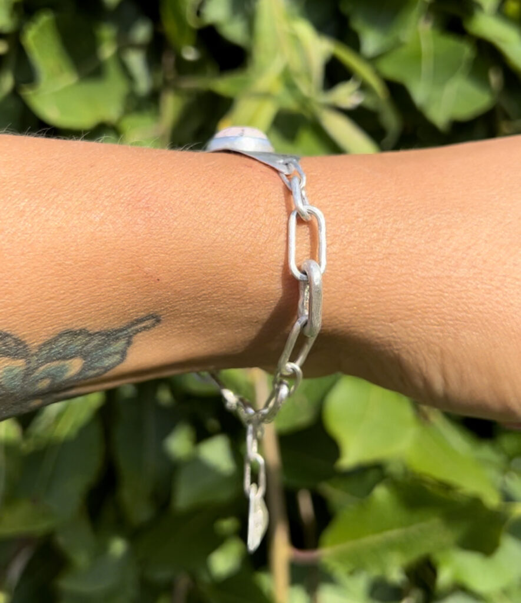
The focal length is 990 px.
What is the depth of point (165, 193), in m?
0.208
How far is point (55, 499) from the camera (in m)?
0.286
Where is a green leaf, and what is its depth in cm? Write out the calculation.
Pixel: (405, 527)
Opposite edges: (320, 542), (503, 515)
Apparent span = √((503 − 320)² + (542 − 515)²) = 185 px
Actual span ≈ 5.2 cm
Distance = focal length × actual span ÷ apparent span = 990 × 5.2 ÷ 185 = 27.8 cm
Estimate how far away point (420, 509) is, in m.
0.278
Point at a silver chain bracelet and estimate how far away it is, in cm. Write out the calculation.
Pixel: (302, 323)
Opposite edges: (254, 549), (266, 136)
Apparent span = √((266 − 254)² + (549 − 136)²) = 413 px
Actual span ≈ 9.1 cm
Distance = focal length × actual span ÷ apparent span = 990 × 9.1 ÷ 413 = 21.8 cm
